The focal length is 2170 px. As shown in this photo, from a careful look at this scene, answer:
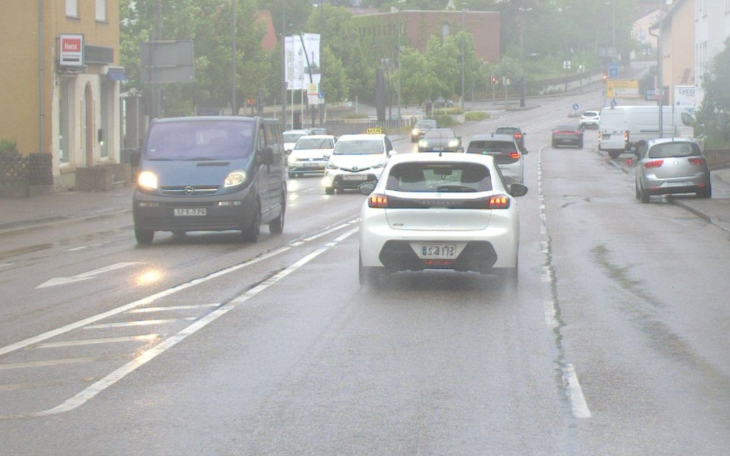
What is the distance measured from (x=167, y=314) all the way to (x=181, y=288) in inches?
149

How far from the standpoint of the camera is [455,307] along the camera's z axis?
21544 mm

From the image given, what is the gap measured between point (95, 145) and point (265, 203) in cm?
2570

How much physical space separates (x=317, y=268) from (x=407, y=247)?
5.47 metres

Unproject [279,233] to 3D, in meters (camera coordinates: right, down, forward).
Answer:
(-1.30, 0.08, 33.08)

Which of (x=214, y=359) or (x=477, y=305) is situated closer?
(x=214, y=359)

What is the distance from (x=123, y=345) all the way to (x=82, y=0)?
39974mm

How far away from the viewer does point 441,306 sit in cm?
2130

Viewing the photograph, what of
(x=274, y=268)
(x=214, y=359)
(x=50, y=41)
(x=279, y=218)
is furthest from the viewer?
(x=50, y=41)

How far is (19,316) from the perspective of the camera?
19.5m

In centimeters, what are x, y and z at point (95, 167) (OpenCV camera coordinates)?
(-717, -162, 5798)

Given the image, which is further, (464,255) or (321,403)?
(464,255)

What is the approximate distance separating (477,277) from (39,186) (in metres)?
32.5

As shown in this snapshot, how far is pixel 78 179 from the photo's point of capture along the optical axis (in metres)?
55.6

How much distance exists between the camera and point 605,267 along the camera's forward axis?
28.2 metres

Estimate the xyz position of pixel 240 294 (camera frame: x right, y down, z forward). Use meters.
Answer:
(-1.29, 0.68, 22.49)

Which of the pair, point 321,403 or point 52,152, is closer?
point 321,403

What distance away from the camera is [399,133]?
61.5 meters

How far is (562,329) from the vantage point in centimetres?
1867

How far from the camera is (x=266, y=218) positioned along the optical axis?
32.9 m

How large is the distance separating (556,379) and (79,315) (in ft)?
19.8

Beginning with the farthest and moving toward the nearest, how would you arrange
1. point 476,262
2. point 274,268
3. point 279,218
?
point 279,218
point 274,268
point 476,262

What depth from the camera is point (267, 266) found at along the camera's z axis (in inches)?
1078
